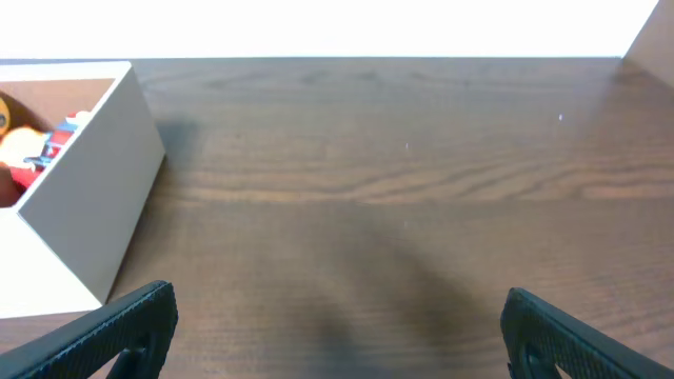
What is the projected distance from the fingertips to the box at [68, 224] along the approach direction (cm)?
10.8

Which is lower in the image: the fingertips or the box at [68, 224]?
the fingertips

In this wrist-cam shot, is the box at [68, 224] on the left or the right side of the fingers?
left

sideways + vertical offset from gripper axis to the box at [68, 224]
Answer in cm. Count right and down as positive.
[-16.4, 3.6]

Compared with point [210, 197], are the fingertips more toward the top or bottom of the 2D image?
bottom

